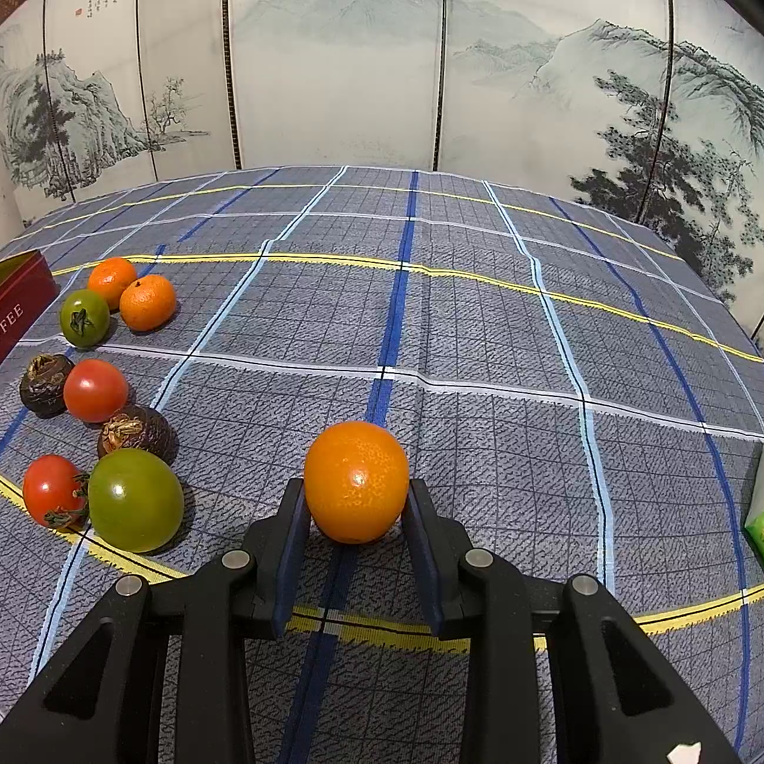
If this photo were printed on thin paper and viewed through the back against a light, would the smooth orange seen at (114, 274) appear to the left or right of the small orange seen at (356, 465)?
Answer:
right
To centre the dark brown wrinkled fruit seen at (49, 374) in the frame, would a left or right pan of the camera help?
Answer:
left
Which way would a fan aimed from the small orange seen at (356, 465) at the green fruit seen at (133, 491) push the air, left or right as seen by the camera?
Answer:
left
